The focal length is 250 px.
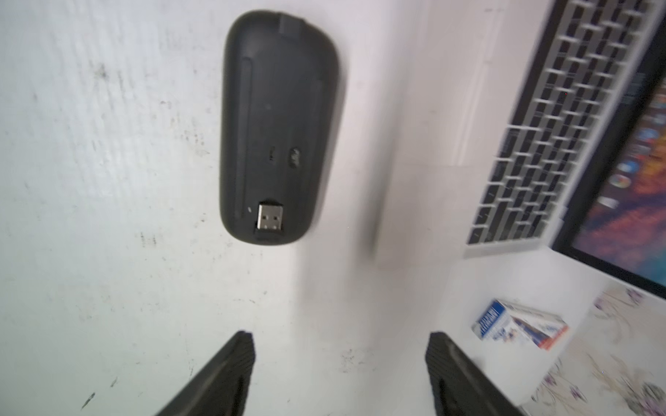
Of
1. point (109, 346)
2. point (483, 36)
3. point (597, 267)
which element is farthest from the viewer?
point (597, 267)

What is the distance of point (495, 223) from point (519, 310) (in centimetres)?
15.3

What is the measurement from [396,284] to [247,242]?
145 mm

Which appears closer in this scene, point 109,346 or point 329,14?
point 329,14

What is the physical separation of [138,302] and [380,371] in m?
0.245

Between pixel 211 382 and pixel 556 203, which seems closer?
pixel 211 382

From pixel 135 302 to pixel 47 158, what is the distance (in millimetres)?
89

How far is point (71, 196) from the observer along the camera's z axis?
127mm

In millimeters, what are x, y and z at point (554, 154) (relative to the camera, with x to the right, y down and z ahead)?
(190, -43, 208)

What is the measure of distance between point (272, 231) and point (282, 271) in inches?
2.14

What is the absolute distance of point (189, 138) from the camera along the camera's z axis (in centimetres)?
13.1

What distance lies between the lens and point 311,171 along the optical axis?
133 millimetres

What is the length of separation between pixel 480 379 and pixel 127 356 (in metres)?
0.220

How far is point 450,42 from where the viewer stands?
143mm

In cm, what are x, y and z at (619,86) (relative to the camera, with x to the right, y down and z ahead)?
(23.6, -9.3, 19.8)

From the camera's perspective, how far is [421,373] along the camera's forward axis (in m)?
0.312

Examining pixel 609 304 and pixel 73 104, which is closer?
pixel 73 104

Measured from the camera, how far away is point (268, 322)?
20.1cm

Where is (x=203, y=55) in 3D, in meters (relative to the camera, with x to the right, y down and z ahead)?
(-0.062, -0.069, 0.118)

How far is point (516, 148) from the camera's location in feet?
0.631

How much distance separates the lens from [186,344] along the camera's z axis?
0.186 metres

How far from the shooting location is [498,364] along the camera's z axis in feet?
1.230

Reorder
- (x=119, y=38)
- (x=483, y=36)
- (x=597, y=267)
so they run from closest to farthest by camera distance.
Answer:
(x=119, y=38), (x=483, y=36), (x=597, y=267)
